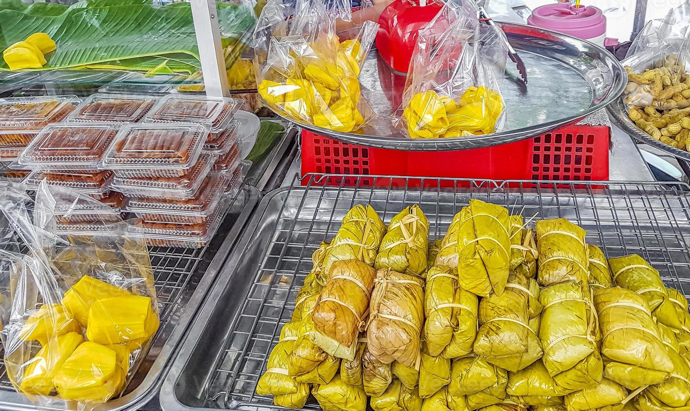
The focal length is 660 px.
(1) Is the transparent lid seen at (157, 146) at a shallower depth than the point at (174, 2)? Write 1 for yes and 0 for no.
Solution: 1
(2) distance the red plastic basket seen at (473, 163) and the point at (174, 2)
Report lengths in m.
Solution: Going straight from the red plastic basket seen at (473, 163) to the point at (174, 2) covers 0.552 m.
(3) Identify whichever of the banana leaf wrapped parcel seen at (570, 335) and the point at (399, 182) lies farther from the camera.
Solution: Between the banana leaf wrapped parcel seen at (570, 335) and the point at (399, 182), the more distant from the lens is the point at (399, 182).
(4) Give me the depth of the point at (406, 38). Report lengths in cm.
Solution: The camera sees the point at (406, 38) at a depth of 96.5 cm.
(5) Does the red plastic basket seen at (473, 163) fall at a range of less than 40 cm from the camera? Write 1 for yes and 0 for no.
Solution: 0
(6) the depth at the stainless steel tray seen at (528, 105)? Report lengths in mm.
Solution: The stainless steel tray seen at (528, 105) lies at roughly 888 mm from the camera.
